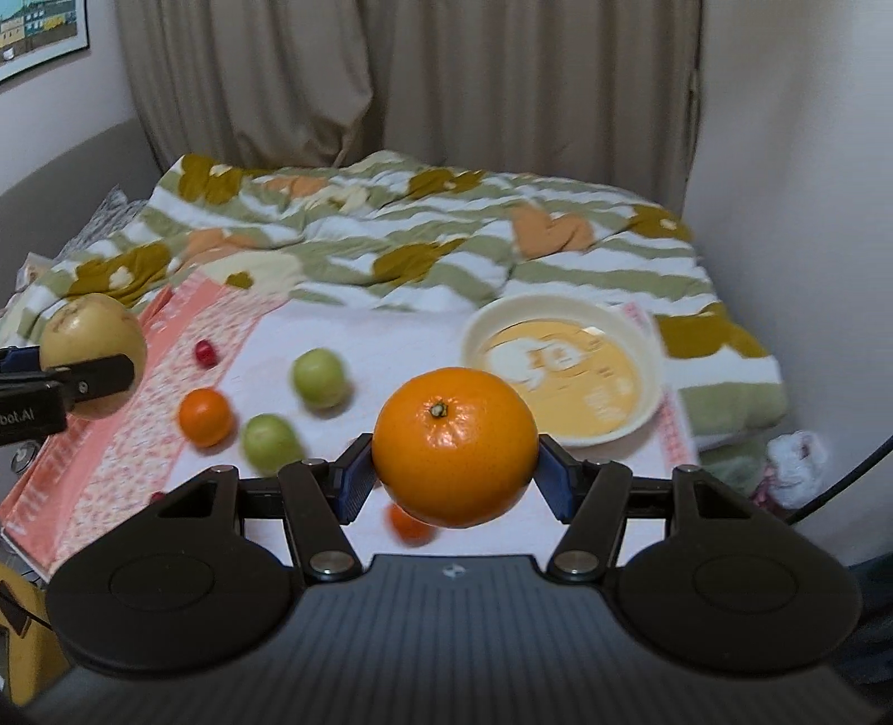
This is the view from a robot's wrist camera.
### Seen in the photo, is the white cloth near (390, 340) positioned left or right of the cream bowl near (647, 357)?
left

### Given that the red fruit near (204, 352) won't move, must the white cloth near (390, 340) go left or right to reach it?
left

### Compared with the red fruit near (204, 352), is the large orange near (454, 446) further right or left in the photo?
right

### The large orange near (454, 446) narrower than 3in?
yes

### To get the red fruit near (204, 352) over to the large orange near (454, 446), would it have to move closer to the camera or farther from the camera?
closer

